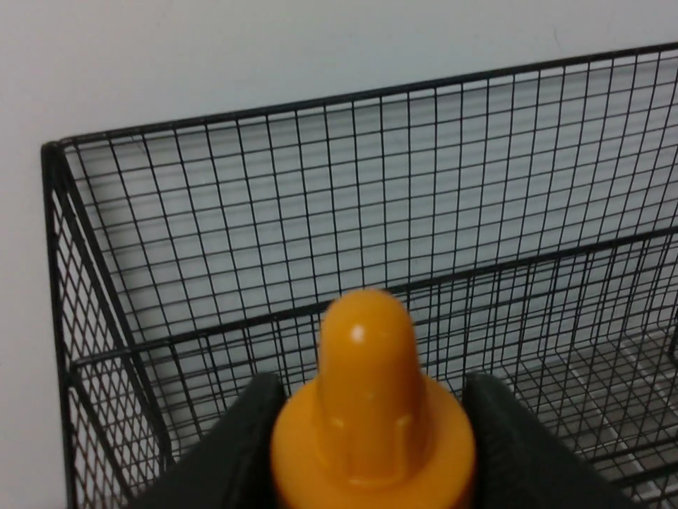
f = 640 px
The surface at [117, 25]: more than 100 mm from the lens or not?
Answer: yes
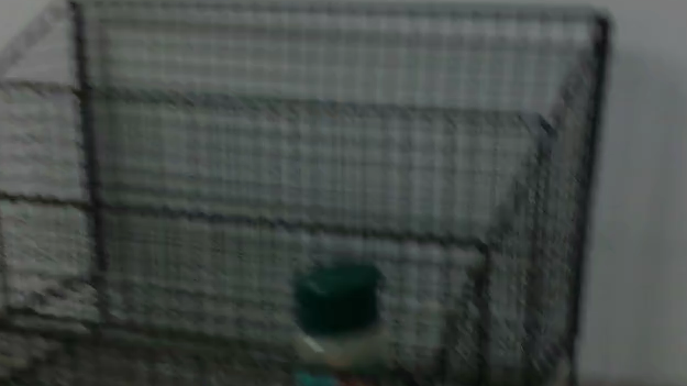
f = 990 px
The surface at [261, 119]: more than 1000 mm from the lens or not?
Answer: no
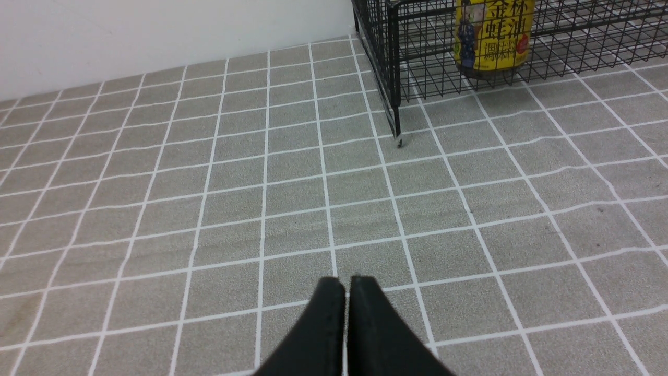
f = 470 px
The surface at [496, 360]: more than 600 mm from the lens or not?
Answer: no
